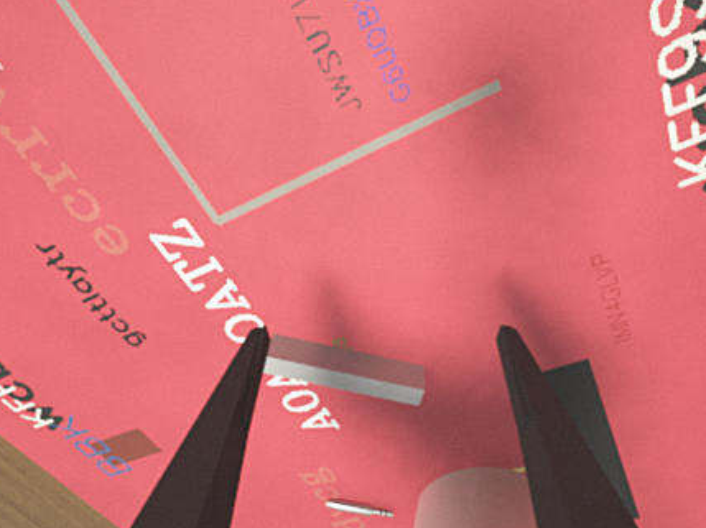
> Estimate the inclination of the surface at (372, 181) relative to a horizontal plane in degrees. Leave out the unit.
0
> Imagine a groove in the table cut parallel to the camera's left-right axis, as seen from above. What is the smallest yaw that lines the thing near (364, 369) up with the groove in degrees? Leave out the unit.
10
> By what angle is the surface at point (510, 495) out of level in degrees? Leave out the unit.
83
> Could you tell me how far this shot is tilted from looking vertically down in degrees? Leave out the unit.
29
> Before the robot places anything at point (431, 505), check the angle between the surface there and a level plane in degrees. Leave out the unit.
82
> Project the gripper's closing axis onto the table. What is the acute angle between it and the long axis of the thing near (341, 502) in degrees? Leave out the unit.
11
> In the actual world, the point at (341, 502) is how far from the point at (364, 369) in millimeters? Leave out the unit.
118
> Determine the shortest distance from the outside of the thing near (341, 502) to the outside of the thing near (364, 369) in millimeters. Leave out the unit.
107
